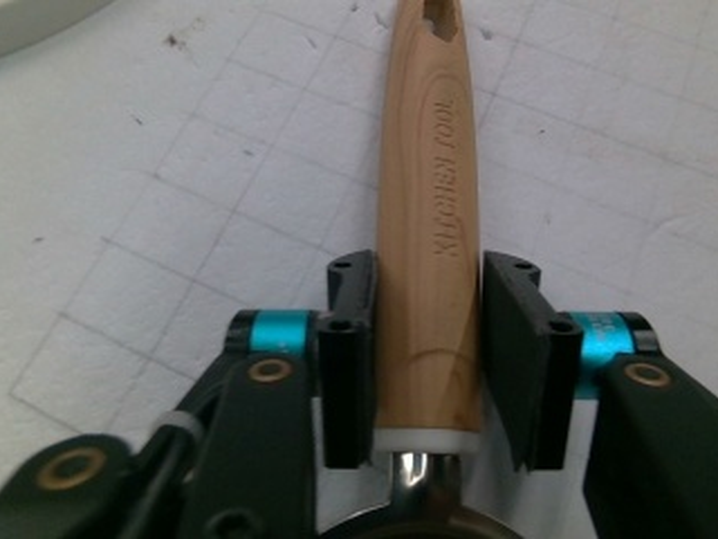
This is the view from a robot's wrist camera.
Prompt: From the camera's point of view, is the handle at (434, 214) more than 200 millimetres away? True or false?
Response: false

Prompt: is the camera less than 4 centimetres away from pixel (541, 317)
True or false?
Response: false

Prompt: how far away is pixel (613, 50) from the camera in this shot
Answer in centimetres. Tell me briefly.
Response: Pixel (613, 50) is at a depth of 13.4 centimetres.

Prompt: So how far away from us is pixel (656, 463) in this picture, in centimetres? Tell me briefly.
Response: From the viewpoint of this photo, pixel (656, 463) is 5.1 centimetres away.

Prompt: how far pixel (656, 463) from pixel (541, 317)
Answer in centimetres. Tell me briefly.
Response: The actual distance between pixel (656, 463) and pixel (541, 317) is close to 2.4 centimetres.

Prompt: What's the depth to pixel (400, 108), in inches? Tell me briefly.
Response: Pixel (400, 108) is at a depth of 3.8 inches.

